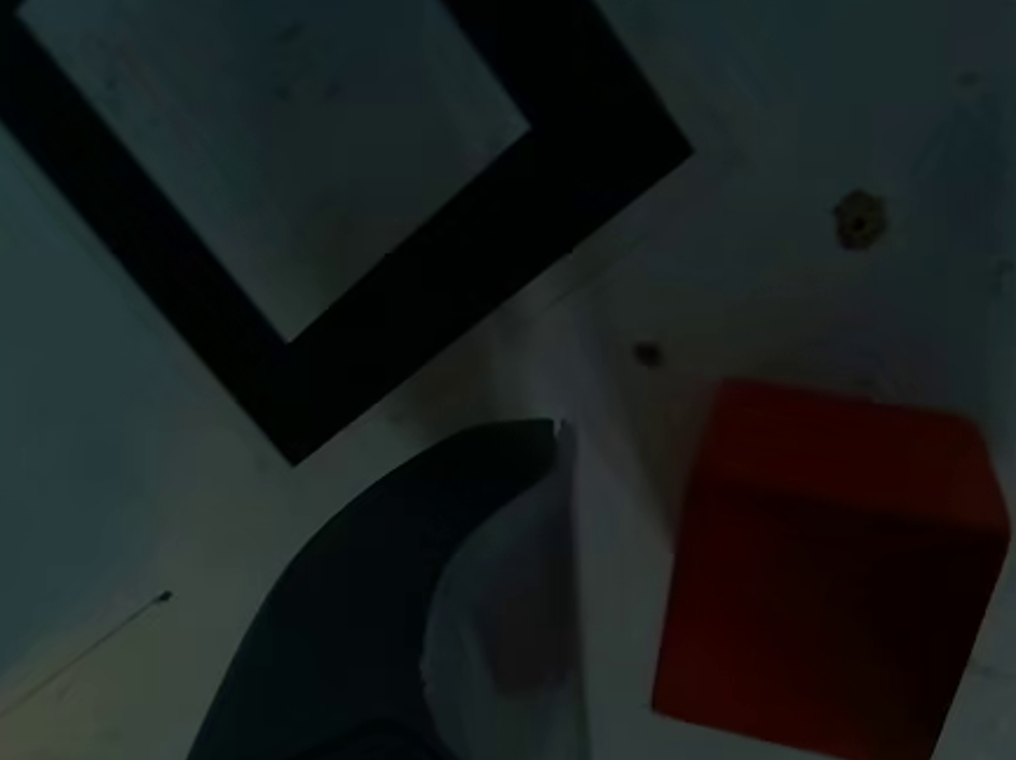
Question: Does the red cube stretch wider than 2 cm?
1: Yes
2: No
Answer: 1

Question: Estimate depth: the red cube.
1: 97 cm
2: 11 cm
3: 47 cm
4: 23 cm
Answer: 2

